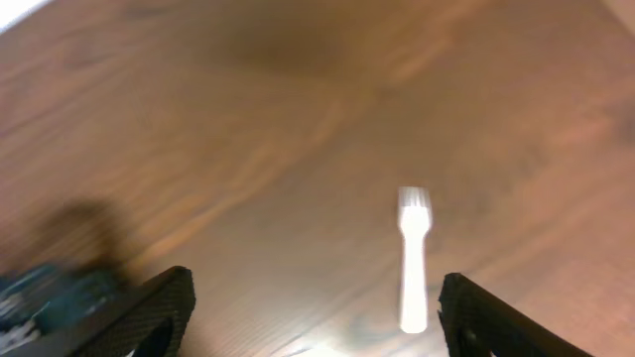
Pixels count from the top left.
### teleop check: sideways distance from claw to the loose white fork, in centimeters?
It's 10.7 centimetres right.

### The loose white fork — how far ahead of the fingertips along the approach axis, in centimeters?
Roughly 21.6 centimetres ahead of the tips.

